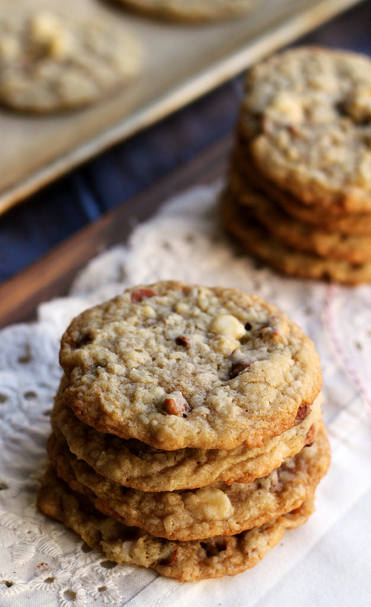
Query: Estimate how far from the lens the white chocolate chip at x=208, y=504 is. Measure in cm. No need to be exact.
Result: 28
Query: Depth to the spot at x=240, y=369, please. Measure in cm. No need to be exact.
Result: 28
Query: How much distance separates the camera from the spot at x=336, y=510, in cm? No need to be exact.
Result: 31
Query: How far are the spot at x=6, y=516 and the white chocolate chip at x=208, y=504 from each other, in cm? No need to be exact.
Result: 7
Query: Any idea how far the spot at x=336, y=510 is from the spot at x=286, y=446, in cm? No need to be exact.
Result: 4
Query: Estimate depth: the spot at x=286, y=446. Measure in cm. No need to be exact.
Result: 28
